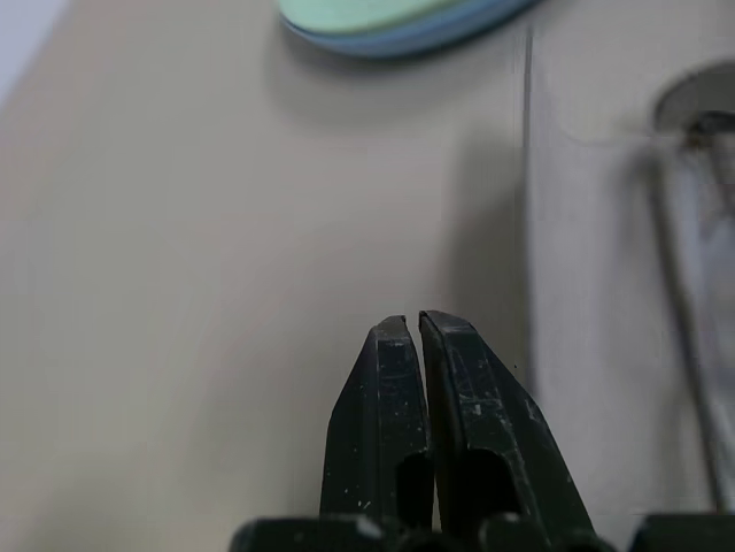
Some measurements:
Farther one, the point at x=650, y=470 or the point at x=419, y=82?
The point at x=419, y=82
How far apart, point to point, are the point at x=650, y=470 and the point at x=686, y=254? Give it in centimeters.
5.9 centimeters
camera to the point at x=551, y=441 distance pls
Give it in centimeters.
6.3 centimeters
